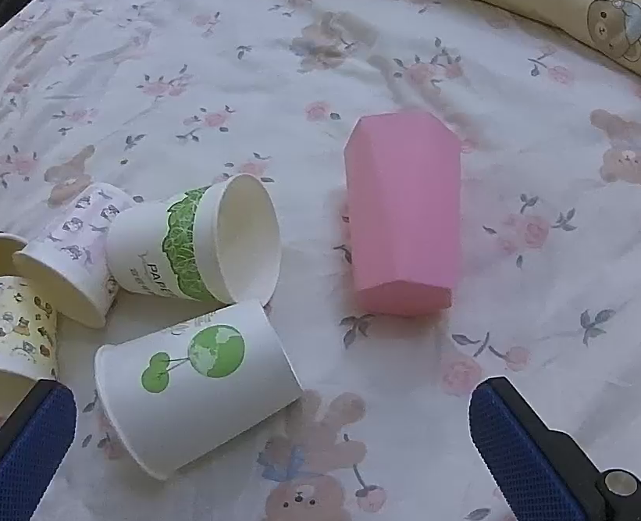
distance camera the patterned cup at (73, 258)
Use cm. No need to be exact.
24 cm
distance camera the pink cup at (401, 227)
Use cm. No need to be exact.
22 cm
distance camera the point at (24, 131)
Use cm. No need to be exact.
39 cm
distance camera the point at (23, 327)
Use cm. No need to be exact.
23 cm
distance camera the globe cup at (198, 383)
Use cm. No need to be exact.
19 cm
